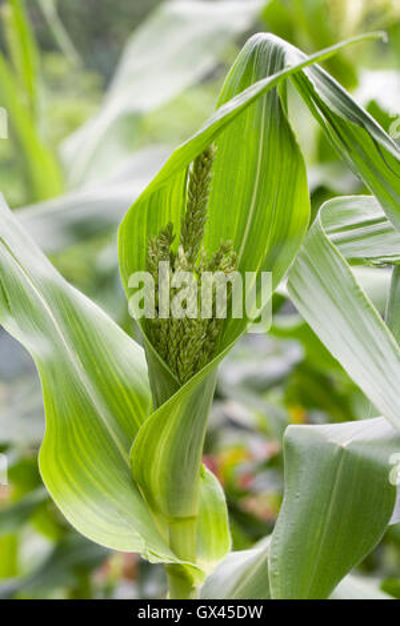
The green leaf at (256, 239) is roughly 106 millimeters across.
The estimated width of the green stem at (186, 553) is 20 millimeters.
